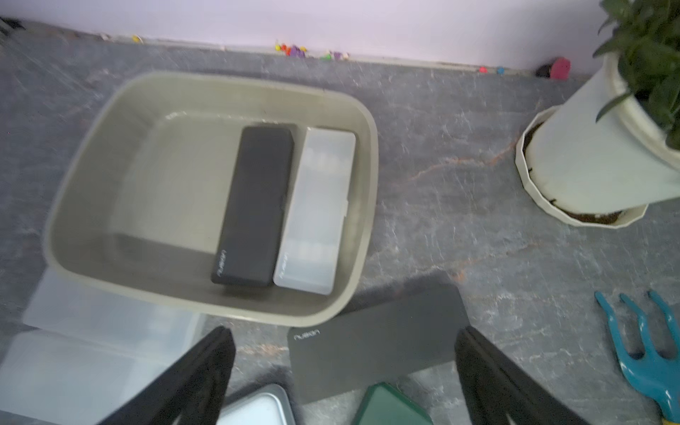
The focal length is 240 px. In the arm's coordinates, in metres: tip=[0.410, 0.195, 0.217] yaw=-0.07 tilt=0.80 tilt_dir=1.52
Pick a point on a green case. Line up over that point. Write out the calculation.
Green case: pixel (386, 408)
Where the gripper would land: (345, 314)
Error right in the picture ~ 0.041 m
Error up in the picture ~ -0.080 m
Picture right, in the arm's axes = (cos(yaw), sin(yaw)) = (cos(-0.07), sin(-0.07)) = (0.998, -0.070)
Picture up, in the arm's axes = (-sin(yaw), cos(yaw)) = (0.070, 0.998)
Move = error right * picture right + error up * picture up = 0.041 * (0.998, -0.070) + (-0.080) * (0.070, 0.998) = (0.035, -0.083) m
New position = tip + move = (0.410, 0.195) + (0.035, -0.083) = (0.445, 0.112) m
Distance to move = sqrt(0.035**2 + (-0.083)**2) = 0.090 m
Lined up before the move (within 0.02 m)? 0.090 >= 0.02, so no
